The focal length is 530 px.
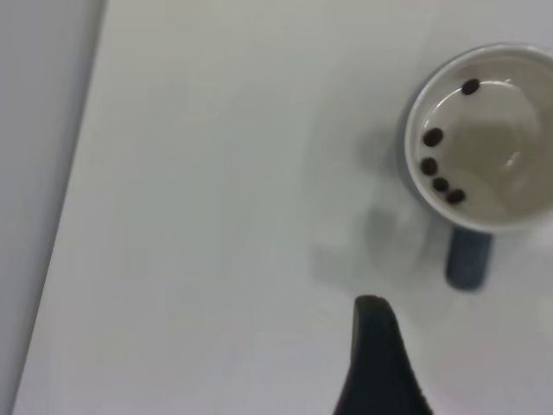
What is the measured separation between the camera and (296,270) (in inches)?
14.20

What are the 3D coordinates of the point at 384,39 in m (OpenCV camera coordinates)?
(0.064, -0.109, 0.334)

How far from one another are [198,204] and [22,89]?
152 mm

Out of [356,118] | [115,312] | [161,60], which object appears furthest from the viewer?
[115,312]

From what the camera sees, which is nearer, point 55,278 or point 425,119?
point 425,119

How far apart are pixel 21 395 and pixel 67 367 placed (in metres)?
0.053

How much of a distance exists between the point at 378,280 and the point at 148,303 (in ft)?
0.559

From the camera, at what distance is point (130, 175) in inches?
15.33

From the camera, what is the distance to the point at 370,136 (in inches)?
13.35

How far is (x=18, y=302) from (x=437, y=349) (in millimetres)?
318

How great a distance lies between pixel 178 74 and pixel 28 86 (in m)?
0.112

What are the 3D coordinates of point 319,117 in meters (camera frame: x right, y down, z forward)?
(0.024, -0.064, 0.348)

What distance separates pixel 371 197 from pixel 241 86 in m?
0.116

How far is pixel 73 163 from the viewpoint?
1.325 ft

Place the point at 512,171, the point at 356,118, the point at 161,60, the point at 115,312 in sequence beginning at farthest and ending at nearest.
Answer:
1. the point at 115,312
2. the point at 161,60
3. the point at 356,118
4. the point at 512,171

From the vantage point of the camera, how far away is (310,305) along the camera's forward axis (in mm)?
360

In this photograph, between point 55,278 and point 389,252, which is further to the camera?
point 55,278

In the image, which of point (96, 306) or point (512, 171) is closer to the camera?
point (512, 171)

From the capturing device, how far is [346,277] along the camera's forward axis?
0.352 m

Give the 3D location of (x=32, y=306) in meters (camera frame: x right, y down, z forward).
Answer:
(-0.199, 0.074, 0.427)

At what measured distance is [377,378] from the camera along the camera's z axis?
93mm

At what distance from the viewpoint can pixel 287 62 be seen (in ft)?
1.153

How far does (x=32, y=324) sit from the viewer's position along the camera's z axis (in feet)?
1.407
